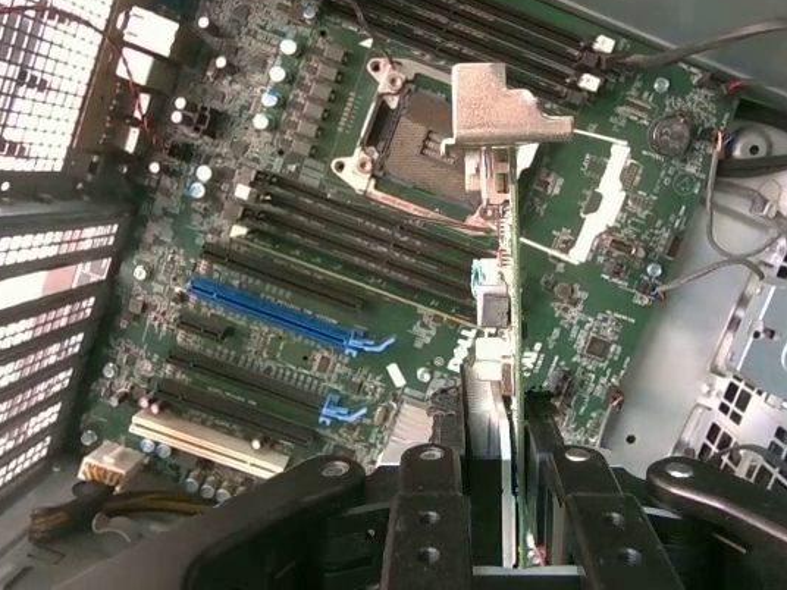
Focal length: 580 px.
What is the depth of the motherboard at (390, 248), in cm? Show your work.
Real span: about 29.1 cm
Endpoints: (138, 158), (641, 339)
Apparent span = sqrt((641 - 138)^2 + (339 - 158)^2) = 535 px
Depth = focal length * real span / apparent span = 580 * 29.1 / 535 = 31.5 cm
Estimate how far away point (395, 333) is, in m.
0.32
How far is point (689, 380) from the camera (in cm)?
34.7
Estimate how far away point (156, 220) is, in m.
0.31
